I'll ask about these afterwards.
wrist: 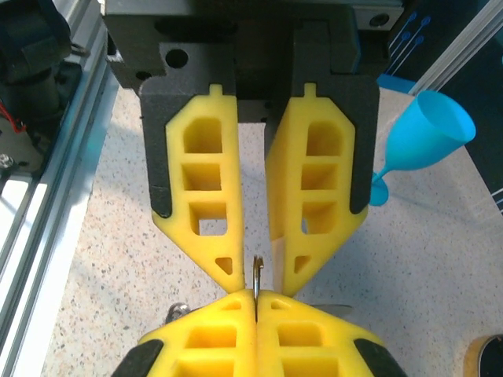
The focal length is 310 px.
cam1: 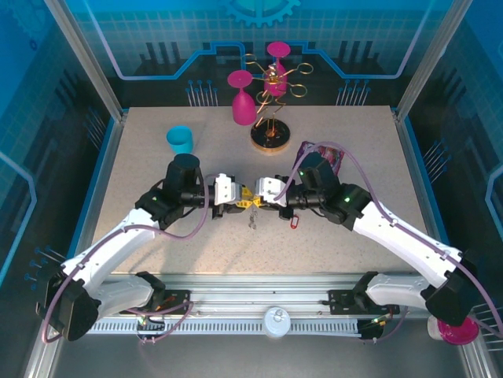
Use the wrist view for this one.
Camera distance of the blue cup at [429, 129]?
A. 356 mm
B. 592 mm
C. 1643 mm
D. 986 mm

A

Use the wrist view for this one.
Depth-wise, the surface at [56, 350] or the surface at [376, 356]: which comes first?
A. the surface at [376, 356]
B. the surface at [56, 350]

A

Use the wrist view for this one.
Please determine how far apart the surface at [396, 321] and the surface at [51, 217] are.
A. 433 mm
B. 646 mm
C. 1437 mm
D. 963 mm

A

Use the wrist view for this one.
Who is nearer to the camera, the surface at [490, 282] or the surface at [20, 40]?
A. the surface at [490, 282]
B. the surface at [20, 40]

B

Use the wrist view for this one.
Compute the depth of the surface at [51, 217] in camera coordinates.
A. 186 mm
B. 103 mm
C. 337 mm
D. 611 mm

C

